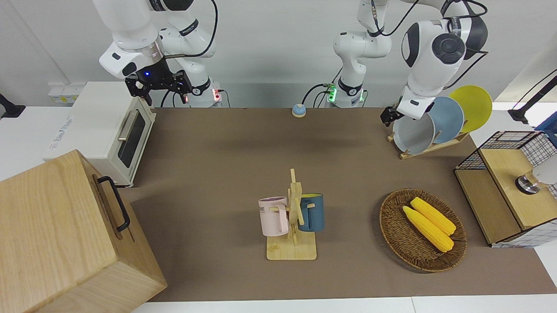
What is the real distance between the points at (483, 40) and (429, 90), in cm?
15.8
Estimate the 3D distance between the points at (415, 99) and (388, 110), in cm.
11.2
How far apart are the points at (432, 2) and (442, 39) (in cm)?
24.8
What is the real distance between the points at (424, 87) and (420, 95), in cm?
3.1
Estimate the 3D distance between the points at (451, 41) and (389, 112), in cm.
25.8
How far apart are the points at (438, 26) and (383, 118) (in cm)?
29.4
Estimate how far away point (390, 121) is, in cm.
85.1
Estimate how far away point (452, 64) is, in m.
0.58
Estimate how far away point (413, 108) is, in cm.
70.1
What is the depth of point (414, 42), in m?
0.65
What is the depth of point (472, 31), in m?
0.62
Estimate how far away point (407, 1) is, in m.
0.78
